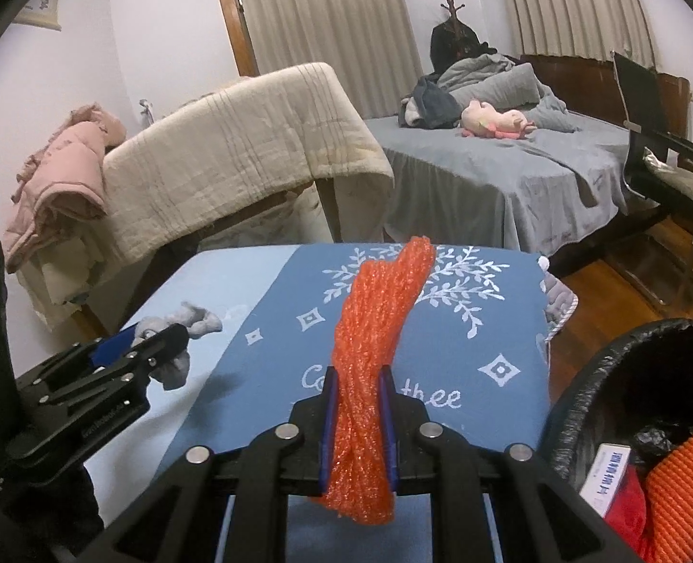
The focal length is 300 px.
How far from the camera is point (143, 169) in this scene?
0.504 metres

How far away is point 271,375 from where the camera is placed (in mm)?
254

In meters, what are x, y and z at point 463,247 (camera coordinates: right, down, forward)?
(0.141, -0.043, 0.338)

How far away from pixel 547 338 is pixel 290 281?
0.983 feet

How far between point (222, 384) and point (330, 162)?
0.500 metres

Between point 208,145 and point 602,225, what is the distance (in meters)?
1.275

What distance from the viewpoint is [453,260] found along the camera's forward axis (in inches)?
12.67

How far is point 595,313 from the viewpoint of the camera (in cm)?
75.0

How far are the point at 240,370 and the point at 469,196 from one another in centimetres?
73.8

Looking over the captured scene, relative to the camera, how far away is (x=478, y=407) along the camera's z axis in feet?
0.594

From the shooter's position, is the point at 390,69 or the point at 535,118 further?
the point at 390,69

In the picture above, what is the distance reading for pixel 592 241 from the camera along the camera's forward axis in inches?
33.88

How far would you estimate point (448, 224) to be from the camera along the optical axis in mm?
928

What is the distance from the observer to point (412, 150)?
1.042m

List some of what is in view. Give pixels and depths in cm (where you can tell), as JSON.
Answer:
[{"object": "black-lined trash bin", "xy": [592, 404], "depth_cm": 13.6}, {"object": "grey cloth", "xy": [194, 319], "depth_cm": 19.1}, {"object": "black chair", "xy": [668, 164]}, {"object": "table", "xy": [453, 308], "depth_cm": 26.7}, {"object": "long orange foam net", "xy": [374, 350]}]

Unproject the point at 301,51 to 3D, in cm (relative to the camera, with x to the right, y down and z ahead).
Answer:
(-39.6, -196.1, 191.2)

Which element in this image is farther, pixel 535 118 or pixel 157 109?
pixel 157 109

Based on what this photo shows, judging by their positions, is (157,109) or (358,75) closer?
(157,109)
